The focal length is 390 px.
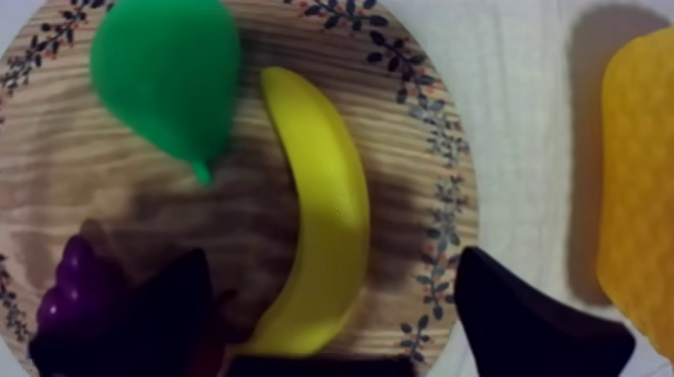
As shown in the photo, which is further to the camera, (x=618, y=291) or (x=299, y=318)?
(x=618, y=291)

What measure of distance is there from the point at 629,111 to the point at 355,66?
0.516ft

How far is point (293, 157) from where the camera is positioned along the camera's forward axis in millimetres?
159

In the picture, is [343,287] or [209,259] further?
[209,259]

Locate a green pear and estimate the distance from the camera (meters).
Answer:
(165, 65), 0.122 meters

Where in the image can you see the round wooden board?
(100,191)

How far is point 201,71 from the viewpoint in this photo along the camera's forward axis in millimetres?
131

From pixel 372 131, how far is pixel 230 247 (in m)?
0.089

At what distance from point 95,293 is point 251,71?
0.129 meters

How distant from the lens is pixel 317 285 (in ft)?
0.531

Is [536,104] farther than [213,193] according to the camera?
Yes

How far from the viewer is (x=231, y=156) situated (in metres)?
0.180

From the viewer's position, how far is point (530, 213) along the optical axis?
21.4 centimetres

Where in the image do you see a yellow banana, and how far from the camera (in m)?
[316, 211], 0.158 m

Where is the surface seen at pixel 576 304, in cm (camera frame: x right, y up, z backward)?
(16.0, -8.1, -23.2)

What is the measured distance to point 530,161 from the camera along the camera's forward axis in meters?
0.209

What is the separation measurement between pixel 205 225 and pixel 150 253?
3.5 cm

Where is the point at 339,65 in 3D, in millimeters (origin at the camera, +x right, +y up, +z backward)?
(-4, 58, -176)

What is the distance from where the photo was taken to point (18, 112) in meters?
0.152

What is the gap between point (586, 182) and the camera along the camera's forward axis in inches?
8.63
